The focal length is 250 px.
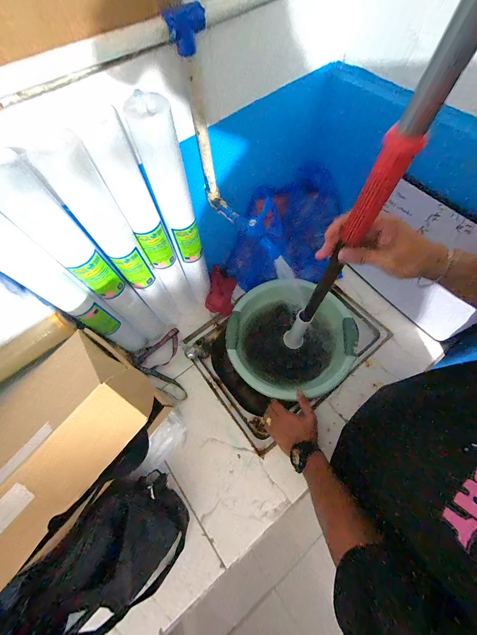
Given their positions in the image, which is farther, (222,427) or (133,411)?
(222,427)

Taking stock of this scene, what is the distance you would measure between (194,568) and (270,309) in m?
0.62

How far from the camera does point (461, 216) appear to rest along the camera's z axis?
48.0 centimetres

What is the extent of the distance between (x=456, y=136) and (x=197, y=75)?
17.44 inches

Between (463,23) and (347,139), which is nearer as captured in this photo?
(463,23)

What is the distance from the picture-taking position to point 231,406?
0.65 m

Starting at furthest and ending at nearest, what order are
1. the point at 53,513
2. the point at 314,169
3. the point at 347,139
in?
the point at 314,169 → the point at 347,139 → the point at 53,513

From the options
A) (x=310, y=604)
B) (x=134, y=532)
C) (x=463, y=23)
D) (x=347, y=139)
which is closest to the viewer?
(x=463, y=23)

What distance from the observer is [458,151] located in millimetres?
438

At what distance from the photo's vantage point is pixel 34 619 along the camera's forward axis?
383 millimetres

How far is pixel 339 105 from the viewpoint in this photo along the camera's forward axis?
0.52 metres

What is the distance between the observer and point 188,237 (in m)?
0.51

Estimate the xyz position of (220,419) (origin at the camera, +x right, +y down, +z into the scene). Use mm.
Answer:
(-46, 258, 632)

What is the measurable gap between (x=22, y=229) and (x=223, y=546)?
0.69 meters

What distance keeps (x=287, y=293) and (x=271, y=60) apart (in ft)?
1.65

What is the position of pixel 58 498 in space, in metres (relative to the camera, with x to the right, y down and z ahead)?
(-0.192, 0.194, 0.267)

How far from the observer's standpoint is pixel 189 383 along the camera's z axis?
2.199 ft

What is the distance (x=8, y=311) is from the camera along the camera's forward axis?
423mm

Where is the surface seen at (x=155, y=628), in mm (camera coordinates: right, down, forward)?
(-159, 599, 481)

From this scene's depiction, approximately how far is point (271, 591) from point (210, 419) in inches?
46.90

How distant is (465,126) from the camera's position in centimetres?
41.6

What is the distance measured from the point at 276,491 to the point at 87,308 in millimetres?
564

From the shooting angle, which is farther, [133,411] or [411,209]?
[411,209]
